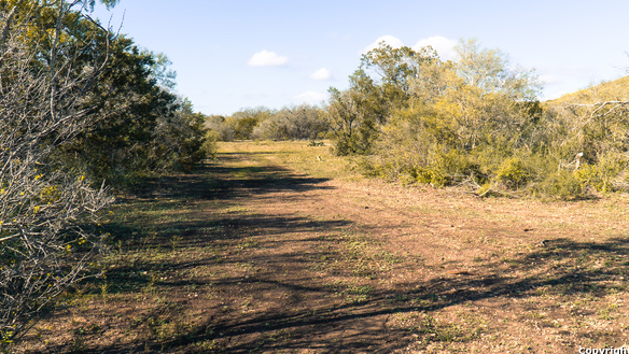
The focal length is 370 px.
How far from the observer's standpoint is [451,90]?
13.8 metres

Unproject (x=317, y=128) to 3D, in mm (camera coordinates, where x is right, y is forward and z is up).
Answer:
(445, 58207, 7614)

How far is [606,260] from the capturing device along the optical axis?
20.4ft

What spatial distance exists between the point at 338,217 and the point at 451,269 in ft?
14.8

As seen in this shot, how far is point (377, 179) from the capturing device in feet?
57.8

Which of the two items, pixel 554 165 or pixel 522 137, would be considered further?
pixel 522 137

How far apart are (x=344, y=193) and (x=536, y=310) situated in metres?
10.2

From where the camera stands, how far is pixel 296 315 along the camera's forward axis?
4846 millimetres

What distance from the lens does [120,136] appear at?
12.7m

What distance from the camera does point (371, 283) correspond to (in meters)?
5.82

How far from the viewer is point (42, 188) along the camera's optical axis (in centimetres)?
380

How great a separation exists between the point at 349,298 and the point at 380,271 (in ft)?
3.89

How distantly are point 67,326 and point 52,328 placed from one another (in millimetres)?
151

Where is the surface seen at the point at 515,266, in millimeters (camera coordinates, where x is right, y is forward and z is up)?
(3436, 6288, -1528)

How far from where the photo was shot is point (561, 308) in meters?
4.76

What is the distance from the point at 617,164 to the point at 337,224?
8795mm

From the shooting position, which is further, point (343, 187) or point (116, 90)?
point (343, 187)

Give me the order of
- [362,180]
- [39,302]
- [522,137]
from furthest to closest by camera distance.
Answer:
[362,180] > [522,137] > [39,302]

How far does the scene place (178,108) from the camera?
18.6m

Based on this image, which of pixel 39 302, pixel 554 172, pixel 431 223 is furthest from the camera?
pixel 554 172

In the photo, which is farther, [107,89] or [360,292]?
[107,89]

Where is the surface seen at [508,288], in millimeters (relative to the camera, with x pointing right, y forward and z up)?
(2876, 5441, -1656)

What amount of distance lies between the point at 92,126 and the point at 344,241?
28.8ft
